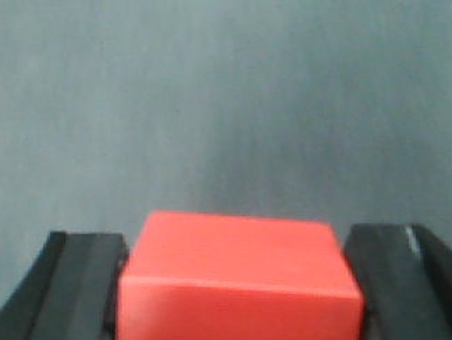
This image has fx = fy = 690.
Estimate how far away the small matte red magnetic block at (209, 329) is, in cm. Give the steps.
True size ≈ 3.3 cm
Edges: (117, 328), (357, 331)
Apparent size = √((357 − 117)² + (331 − 328)²) = 240 px
Depth = focal length × true size ÷ apparent size = 690 × 3.3 ÷ 240 = 9.5 cm
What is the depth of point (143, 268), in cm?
9.7
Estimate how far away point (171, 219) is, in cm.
11.6
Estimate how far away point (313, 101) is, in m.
0.277
